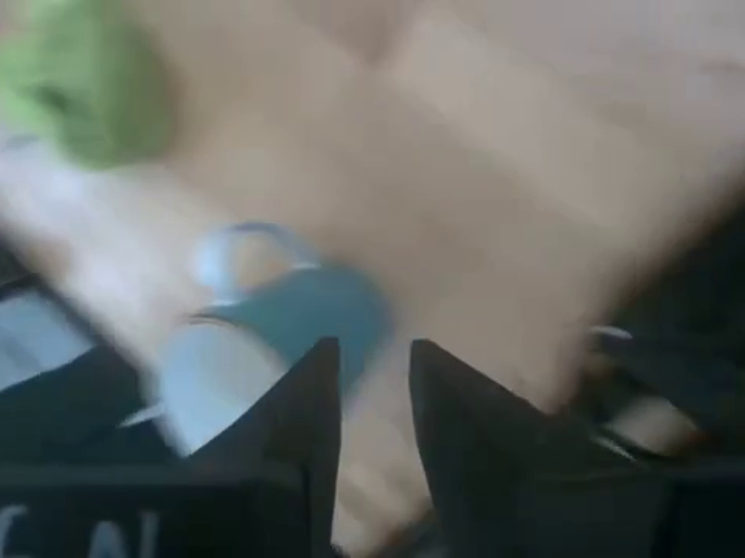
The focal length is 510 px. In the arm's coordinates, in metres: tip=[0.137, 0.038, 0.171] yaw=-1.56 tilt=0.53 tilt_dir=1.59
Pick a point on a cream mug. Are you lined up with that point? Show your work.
Cream mug: pixel (263, 341)
Going straight down, the gripper lands at: (538, 207)
Offset right in the picture ≈ -0.088 m
Offset up in the picture ≈ -0.047 m
Picture right, in the arm's axes = (cos(yaw), sin(yaw)) = (cos(-1.56), sin(-1.56)) = (0.011, -1.000)
Picture up, in the arm's axes = (-sin(yaw), cos(yaw)) = (1.000, 0.011)
Move = offset right × picture right + offset up × picture up = -0.088 × (0.011, -1.000) + (-0.047) × (1.000, 0.011) = (-0.048, 0.087) m
Goal = tip + move = (0.137, 0.038) + (-0.048, 0.087) = (0.089, 0.125) m
Length of the move = √((-0.048)² + 0.087²) = 0.099 m
Lined up (within 0.02 m)? 0.099 ≥ 0.02, so no
